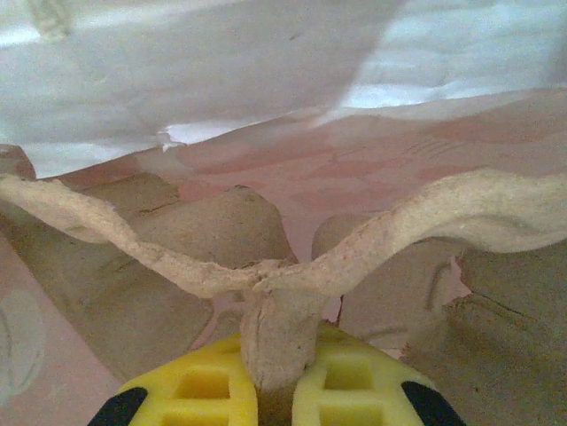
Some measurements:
Operator: I need to know if the surface at column 397, row 302 is closer than 6in to the camera.
Robot: yes
Operator: Please give distance of the pulp cup carrier at column 222, row 240 from the surface at column 477, row 353.
Robot: 3.5in
Operator: How far back from the lens is the surface at column 515, row 395?
Robot: 4.0in
